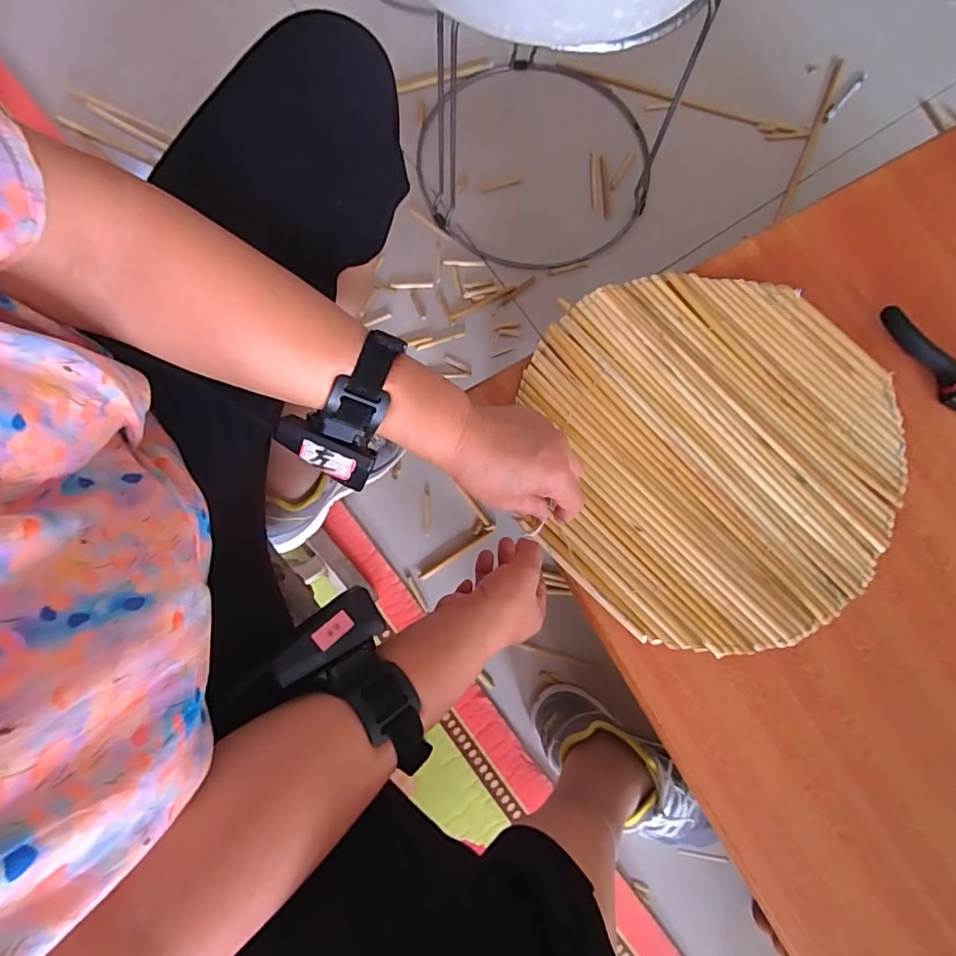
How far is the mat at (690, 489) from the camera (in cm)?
46.5
